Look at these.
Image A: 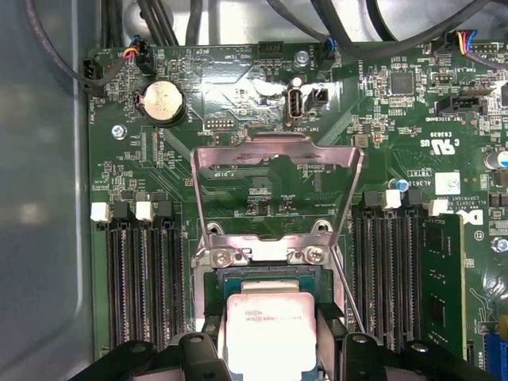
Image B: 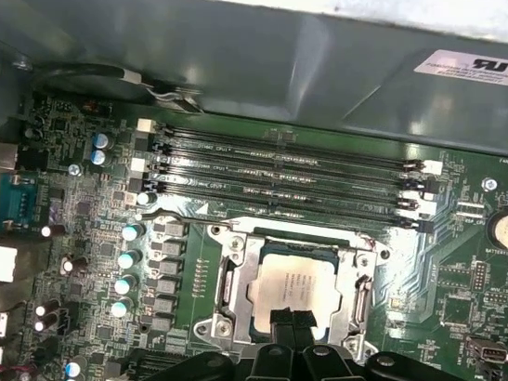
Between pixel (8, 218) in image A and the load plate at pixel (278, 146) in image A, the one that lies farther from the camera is the load plate at pixel (278, 146) in image A.
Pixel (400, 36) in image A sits 17.7 cm from the camera.
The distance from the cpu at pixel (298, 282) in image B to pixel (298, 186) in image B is 5.2 cm.
